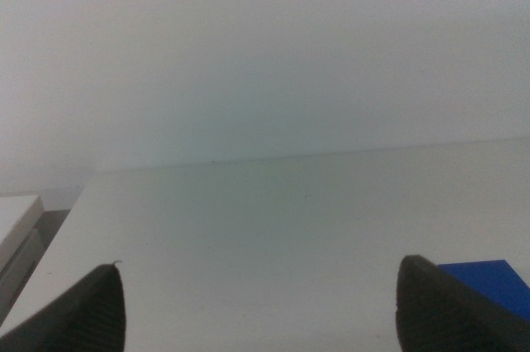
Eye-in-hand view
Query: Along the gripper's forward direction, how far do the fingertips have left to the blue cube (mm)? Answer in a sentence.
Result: Only counting the approach direction, the blue cube is forward of the fingertip plane by 162 mm.
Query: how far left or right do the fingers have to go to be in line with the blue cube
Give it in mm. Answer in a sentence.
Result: Relative to the jaws, the side-to-side position of the blue cube is 164 mm to the right.
